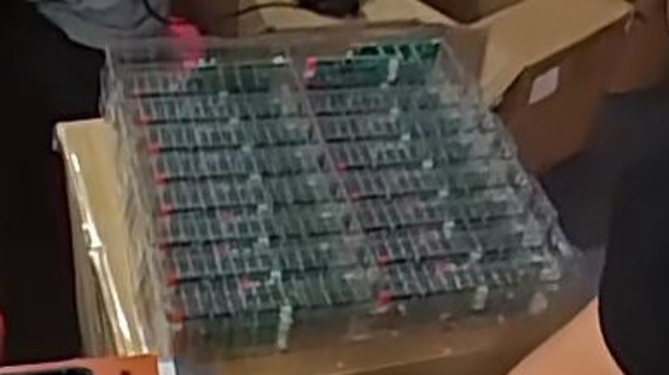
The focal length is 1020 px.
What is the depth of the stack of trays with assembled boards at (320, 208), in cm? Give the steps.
Edge pixels: (137, 269), (593, 269)
True span ≈ 42.7 cm
Span in pixels = 593 − 137 = 456 px
Depth = focal length × true span ÷ span in pixels = 1020 × 42.7 ÷ 456 = 95.5 cm
